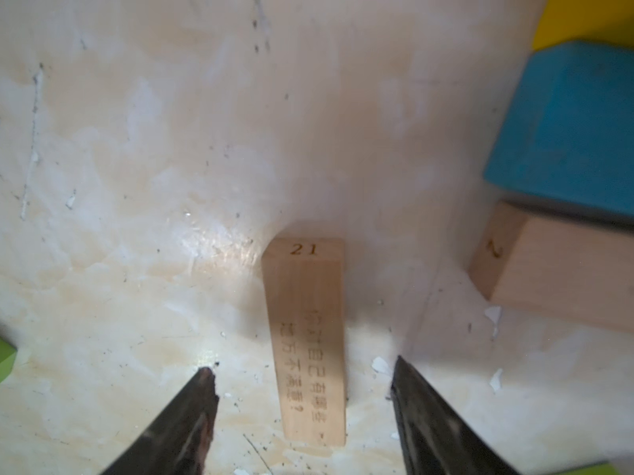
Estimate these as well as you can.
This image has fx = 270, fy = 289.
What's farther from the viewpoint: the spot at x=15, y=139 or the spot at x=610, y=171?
spot at x=15, y=139
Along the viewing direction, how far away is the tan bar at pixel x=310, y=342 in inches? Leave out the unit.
3.5
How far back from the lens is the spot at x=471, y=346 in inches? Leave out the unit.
4.0
